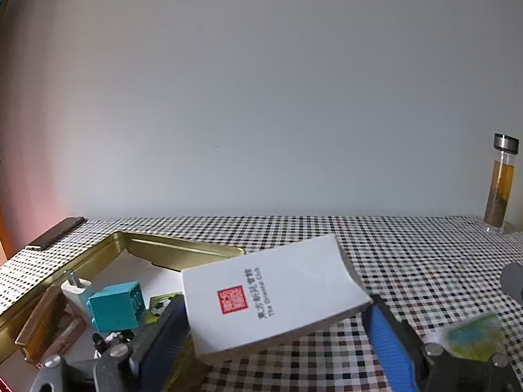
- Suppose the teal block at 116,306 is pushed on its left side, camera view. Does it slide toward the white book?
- yes
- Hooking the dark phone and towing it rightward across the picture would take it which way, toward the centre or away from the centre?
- toward the centre
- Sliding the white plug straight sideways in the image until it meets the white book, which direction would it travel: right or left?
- right
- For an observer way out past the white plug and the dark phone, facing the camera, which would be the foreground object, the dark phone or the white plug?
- the dark phone
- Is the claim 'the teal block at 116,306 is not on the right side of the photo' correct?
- yes
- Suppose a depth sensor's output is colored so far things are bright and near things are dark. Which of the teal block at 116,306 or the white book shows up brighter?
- the teal block
